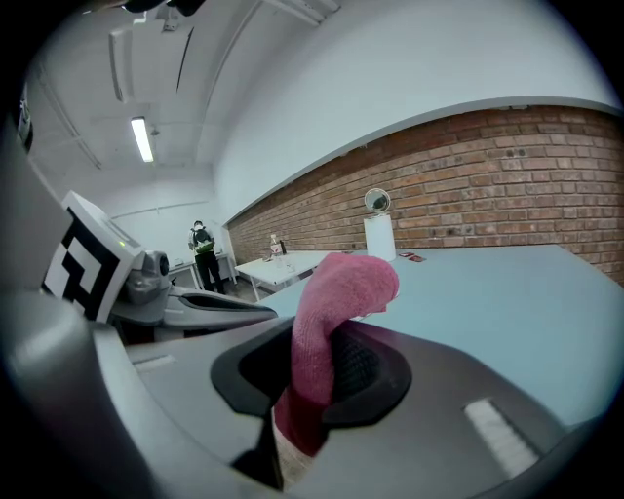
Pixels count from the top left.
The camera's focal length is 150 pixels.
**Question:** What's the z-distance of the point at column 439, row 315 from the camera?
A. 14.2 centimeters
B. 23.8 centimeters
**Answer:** B.

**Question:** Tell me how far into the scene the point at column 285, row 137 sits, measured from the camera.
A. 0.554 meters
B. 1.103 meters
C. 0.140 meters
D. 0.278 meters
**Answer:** B.

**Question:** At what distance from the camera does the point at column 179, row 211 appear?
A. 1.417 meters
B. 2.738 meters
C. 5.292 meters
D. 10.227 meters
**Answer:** B.

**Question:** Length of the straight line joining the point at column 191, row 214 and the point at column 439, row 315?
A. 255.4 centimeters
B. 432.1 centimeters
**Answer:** B.

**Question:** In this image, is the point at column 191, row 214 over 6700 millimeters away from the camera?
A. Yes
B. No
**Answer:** B.

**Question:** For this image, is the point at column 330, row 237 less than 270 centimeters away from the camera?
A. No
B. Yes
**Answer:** B.

